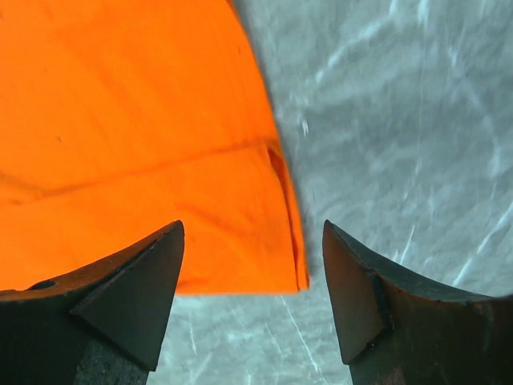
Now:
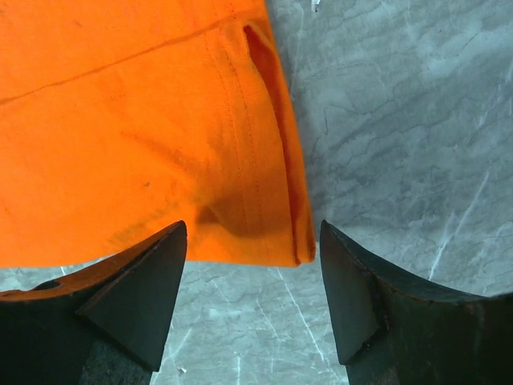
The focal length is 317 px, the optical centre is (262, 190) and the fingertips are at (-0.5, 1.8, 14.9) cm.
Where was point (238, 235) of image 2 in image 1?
[255, 271]
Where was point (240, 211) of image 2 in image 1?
[258, 255]
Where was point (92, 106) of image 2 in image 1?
[157, 186]
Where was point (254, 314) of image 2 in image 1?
[263, 336]
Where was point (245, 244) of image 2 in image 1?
[260, 277]
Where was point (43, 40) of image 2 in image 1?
[127, 144]
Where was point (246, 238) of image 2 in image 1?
[260, 273]
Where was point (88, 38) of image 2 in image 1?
[160, 144]
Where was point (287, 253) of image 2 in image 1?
[291, 282]
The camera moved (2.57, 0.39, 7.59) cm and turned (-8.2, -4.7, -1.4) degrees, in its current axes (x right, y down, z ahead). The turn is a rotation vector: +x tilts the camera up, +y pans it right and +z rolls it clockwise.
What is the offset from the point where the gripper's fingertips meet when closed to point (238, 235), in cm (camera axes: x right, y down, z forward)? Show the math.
Match in image 1: (255, 271)
Lens distortion: small
Without the rotation = (255, 271) rotated by (8.2, 4.7, 1.4) degrees = (280, 224)
Parallax in x = 280 - 238 = 42 px
Pixels from centre = 280 - 262 = 18 px
Depth = (focal length · move right - pixels from centre · move ahead) / parallax = (317 · 2.57 - 18 · 7.59) / 42 = (814.69 - 136.62) / 42 = 678.07 / 42 = 16.1 cm
Right of the camera = (x - centre x) · depth / focal length = (238 - 262) · 16.1 / 317 = -1.2 cm
Down from the camera = (y - centre y) · depth / focal length = (235 - 190) · 16.1 / 317 = 2.3 cm
From the fingertips = (right, down, depth) - fingertips = (-1.2, 2.3, 16.1) - (-0.5, 1.8, 14.9) = (-0.7, 0.5, 1.2) cm
Is that point where the fingertips would close? maybe
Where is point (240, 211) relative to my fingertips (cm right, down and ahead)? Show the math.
Match in image 1: (258, 255)
Lens distortion: small
Without the rotation = (258, 255) rotated by (8.2, 4.7, 1.4) degrees = (283, 209)
Parallax in x = 283 - 240 = 43 px
Pixels from centre = 283 - 262 = 21 px
Depth = (focal length · move right - pixels from centre · move ahead) / parallax = (317 · 2.57 - 21 · 7.59) / 43 = (814.69 - 159.39) / 43 = 655.3 / 43 = 15.2 cm
Right of the camera = (x - centre x) · depth / focal length = (240 - 262) · 15.2 / 317 = -1.1 cm
Down from the camera = (y - centre y) · depth / focal length = (211 - 190) · 15.2 / 317 = 1.0 cm
From the fingertips = (right, down, depth) - fingertips = (-1.1, 1.0, 15.2) - (-0.5, 1.8, 14.9) = (-0.6, -0.8, 0.3) cm
Is that point where the fingertips would close? maybe
